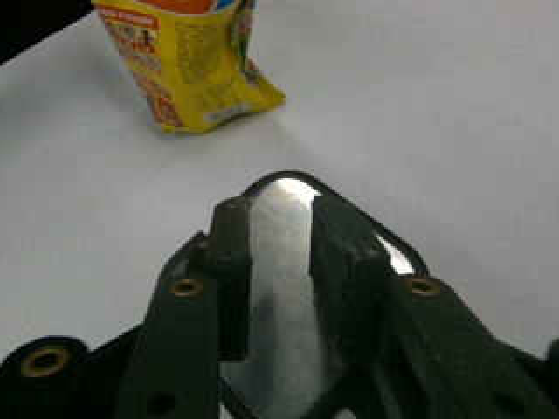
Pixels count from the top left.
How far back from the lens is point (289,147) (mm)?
266
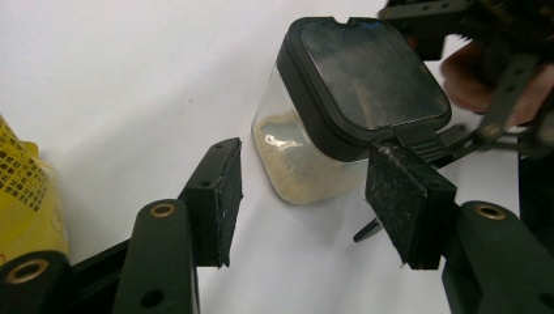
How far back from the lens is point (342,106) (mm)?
127
